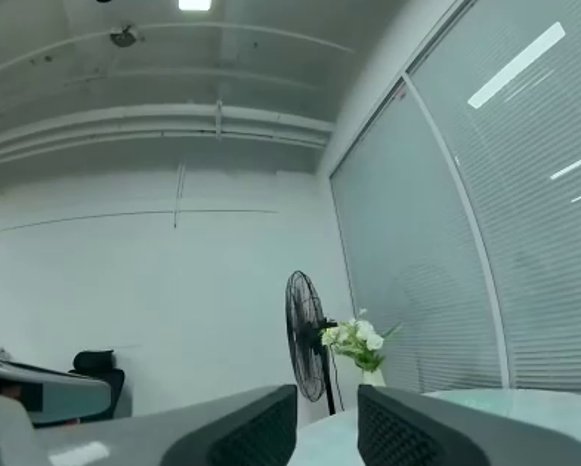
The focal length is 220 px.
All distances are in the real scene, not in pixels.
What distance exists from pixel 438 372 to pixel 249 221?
1.800m

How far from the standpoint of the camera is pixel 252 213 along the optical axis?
81.08 inches

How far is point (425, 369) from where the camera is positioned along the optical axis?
0.886m

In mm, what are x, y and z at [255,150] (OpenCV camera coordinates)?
(-386, -889, 2413)

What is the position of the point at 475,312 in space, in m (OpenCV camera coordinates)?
(0.749, 0.301, 0.682)

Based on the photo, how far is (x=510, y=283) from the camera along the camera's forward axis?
55.9cm

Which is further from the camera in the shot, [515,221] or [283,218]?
[283,218]

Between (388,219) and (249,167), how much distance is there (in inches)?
60.18

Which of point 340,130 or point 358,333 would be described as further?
point 340,130

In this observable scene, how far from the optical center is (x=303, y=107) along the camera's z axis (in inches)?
99.63

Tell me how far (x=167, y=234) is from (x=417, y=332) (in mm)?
1965

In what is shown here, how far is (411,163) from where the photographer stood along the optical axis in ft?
3.638

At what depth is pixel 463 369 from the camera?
0.677m

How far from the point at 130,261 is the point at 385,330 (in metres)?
1.992

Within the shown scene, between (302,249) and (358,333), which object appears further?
(302,249)

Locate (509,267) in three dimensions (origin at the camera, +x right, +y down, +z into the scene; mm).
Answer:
(782, 89, 575)

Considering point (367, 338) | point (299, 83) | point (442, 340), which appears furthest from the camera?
point (299, 83)

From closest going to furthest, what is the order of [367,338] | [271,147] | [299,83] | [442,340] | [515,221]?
[367,338]
[515,221]
[442,340]
[299,83]
[271,147]

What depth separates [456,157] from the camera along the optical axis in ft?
2.741

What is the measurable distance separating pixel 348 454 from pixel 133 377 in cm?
167.7

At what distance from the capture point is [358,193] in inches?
64.00

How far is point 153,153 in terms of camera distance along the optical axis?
213.8 cm

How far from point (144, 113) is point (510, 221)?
7.688 feet
